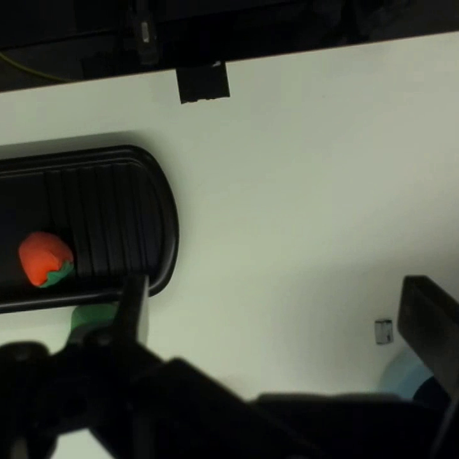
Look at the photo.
Prompt: If a camera's view just spans the orange plushie, would the black plate at <92, 196> at that same distance fit inside it too?
Response: No

Prompt: If a gripper carried one of them right in front of its camera, which would leave more of the scene visible, the orange plushie or the black plate at <92, 196>?
Response: The orange plushie

